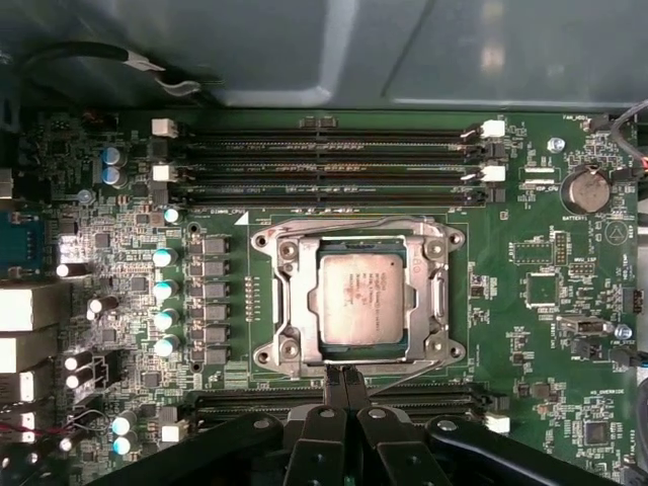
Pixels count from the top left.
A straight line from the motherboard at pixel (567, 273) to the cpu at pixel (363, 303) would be 108 mm long.
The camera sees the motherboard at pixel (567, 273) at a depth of 204 mm.
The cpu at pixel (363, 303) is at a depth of 190 mm.
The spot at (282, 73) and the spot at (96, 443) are 195 mm apart.
